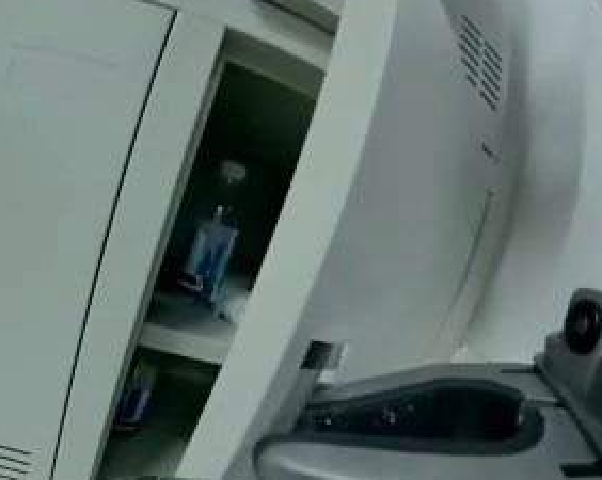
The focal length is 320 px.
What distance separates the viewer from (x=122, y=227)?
0.17 m

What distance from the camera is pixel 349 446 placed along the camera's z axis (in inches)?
3.17

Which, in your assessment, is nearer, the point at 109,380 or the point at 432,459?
the point at 432,459

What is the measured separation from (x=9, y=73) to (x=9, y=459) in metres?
0.28

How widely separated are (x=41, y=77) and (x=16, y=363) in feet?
0.59

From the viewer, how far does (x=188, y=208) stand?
0.42 m

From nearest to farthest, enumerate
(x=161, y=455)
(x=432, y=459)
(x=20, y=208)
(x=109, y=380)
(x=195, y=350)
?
(x=432, y=459)
(x=20, y=208)
(x=109, y=380)
(x=195, y=350)
(x=161, y=455)

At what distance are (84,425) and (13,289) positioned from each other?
0.11 meters

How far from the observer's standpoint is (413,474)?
0.229ft

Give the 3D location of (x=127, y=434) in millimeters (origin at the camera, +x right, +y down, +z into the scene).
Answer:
(-211, 253, 326)

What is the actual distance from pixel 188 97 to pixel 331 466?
193 mm

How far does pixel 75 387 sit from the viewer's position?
159mm

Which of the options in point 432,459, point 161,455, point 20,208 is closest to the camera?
point 432,459

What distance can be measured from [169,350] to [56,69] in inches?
8.56

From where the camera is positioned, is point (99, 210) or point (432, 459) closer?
point (432, 459)

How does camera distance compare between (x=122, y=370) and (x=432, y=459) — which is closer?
(x=432, y=459)

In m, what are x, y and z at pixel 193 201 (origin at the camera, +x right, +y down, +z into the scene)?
(-0.138, -0.055, 0.422)

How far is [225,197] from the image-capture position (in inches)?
15.29

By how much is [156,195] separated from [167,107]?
52 millimetres

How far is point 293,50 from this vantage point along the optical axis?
0.21 m

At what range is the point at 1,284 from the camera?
133 mm

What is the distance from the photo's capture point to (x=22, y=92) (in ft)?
0.44

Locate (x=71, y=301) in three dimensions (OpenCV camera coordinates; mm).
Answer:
(-133, 32, 156)
